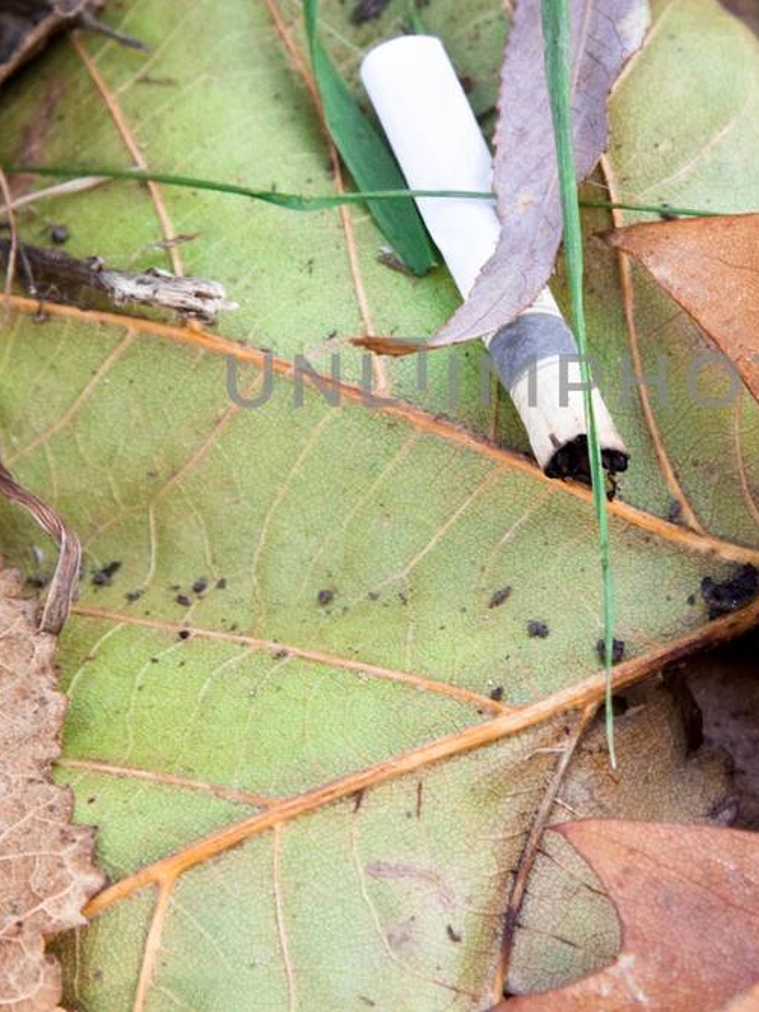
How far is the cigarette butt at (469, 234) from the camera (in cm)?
32.2
